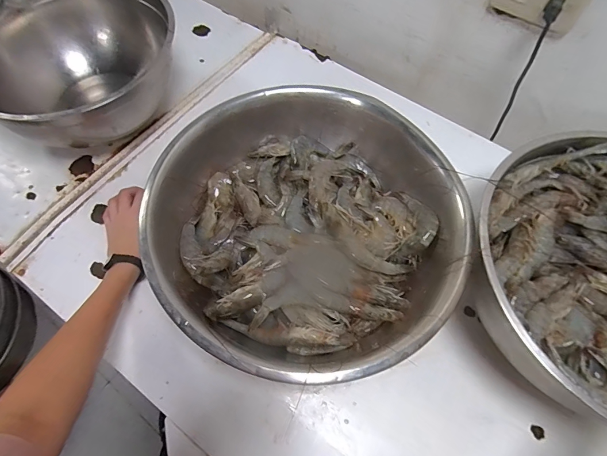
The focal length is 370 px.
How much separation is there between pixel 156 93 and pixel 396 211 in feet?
1.347

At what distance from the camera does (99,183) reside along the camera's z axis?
1.944 feet

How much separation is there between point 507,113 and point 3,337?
150.0 centimetres

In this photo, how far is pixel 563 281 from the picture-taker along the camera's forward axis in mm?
439

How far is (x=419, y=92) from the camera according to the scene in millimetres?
783

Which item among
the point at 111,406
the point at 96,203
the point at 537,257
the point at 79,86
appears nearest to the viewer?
the point at 537,257

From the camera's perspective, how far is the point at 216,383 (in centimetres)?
46.5

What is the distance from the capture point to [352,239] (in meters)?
0.455

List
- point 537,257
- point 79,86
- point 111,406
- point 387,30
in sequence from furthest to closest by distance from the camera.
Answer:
point 111,406 > point 387,30 > point 79,86 > point 537,257

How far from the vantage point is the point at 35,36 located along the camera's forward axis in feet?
2.008

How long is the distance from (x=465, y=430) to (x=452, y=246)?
0.219 metres

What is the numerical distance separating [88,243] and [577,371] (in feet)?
2.097

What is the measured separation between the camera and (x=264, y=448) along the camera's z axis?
43.2cm

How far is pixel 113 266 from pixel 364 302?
32.6 centimetres

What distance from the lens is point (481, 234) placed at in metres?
0.412

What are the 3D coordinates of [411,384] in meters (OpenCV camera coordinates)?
(0.132, 0.193, 0.468)

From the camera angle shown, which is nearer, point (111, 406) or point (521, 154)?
point (521, 154)

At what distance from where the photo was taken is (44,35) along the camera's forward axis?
2.058 feet

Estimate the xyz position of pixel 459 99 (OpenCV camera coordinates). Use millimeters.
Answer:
(298, -248, 742)

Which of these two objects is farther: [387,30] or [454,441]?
[387,30]

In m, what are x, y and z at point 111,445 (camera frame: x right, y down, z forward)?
(-0.637, 0.721, 1.179)

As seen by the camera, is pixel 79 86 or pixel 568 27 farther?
pixel 79 86

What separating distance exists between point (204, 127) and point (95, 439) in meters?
1.209
